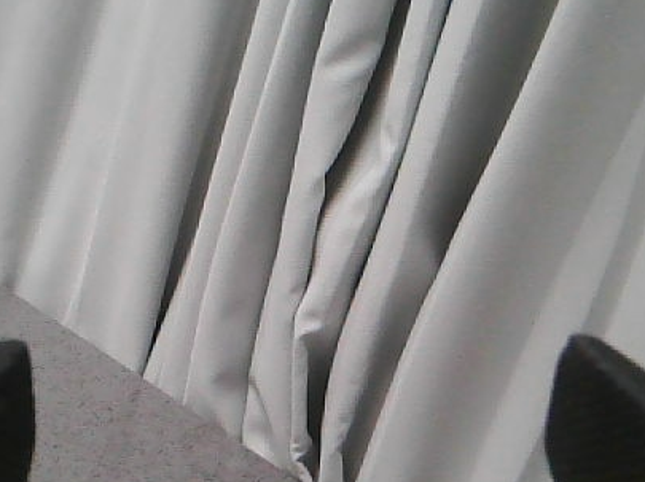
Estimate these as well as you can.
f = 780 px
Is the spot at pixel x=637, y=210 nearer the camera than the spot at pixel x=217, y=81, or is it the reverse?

the spot at pixel x=637, y=210

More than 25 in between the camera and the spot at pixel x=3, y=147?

yes

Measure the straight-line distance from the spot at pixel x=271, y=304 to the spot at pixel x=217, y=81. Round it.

8 in

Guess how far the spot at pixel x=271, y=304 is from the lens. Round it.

26 in

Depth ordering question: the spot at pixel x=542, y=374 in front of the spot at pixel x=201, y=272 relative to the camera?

yes

